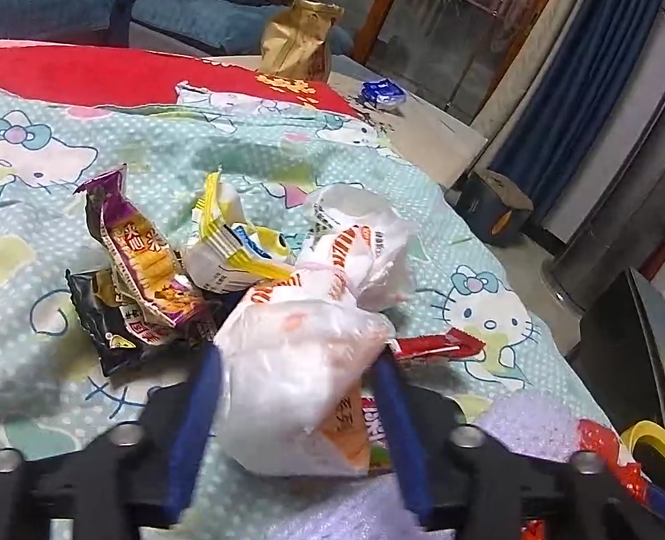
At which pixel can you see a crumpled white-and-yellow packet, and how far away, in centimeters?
(231,247), 15.3 centimeters

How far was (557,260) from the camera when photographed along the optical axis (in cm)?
179.6

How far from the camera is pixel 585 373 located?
108.7cm

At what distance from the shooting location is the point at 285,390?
107mm

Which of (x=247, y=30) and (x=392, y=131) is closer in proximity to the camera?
(x=392, y=131)

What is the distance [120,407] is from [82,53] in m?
0.437

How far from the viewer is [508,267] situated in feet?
5.651

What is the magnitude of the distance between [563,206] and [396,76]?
1.201m

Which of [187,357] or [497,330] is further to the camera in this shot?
[497,330]

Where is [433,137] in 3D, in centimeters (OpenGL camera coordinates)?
(30.3, 38.7, -118.1)

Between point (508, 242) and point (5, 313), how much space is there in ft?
6.423

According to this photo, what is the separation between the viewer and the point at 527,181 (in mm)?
1871

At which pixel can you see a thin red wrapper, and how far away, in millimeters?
(437,346), 219 millimeters

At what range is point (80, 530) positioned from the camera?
4.8 cm

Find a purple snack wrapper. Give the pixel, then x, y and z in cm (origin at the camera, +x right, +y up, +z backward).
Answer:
[135,254], at (-8.0, 0.6, -16.0)

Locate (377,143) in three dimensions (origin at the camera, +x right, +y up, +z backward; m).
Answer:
(0.052, 0.142, -0.461)

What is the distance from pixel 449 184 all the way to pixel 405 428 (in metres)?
0.913

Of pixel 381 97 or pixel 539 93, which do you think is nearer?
pixel 381 97

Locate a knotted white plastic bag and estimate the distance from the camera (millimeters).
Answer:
(301, 377), 108 millimeters

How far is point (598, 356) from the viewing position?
1.060 metres

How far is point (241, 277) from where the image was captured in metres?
0.155

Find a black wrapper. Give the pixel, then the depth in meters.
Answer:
(108, 329), 0.146 meters
